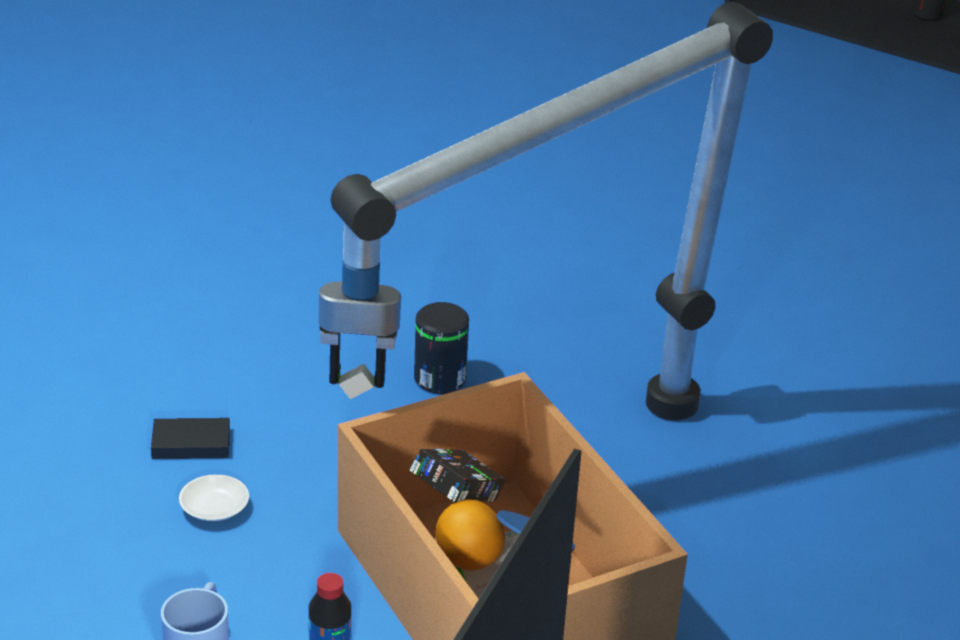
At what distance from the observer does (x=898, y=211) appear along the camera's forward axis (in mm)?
3079

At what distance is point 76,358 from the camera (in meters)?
2.641

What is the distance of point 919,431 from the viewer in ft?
8.498

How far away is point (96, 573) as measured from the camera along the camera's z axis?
2.280 m

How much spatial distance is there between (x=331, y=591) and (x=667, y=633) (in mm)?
394

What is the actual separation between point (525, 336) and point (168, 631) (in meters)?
0.825

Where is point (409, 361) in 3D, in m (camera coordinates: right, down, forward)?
(-0.101, 0.059, 2.671)

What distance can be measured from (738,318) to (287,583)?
873 mm

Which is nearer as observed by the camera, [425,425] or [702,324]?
[425,425]

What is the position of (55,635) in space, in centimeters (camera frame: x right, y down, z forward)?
(-49.8, 37.0, 219.0)

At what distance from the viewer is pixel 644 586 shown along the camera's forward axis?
2097 mm

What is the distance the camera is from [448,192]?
10.052ft

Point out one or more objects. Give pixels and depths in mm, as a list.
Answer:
- mug [195, 615]: 2173 mm
- bottle [330, 610]: 2108 mm

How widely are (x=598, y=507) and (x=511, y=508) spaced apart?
192 millimetres

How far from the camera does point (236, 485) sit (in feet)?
7.897

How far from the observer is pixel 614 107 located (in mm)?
2248

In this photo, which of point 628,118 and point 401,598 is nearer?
point 401,598

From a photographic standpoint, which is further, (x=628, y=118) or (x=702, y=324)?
(x=628, y=118)
